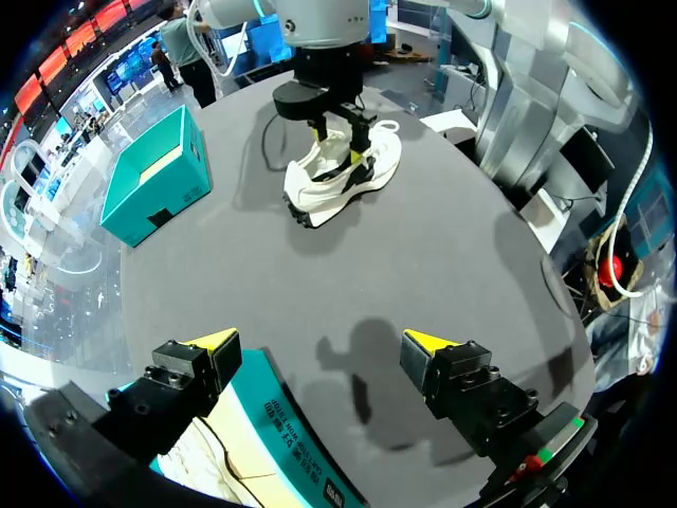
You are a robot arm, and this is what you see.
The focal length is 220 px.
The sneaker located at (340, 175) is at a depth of 0.359 m.
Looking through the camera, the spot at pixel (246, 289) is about 0.379 m away.
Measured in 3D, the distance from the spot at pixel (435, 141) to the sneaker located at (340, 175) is 0.338 m.
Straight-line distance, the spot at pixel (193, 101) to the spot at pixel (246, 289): 4.202 m.
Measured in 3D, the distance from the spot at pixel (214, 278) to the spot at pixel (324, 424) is 0.331 m.
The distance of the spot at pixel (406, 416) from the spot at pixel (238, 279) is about 0.376 m.
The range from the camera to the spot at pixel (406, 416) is 0.266 m.
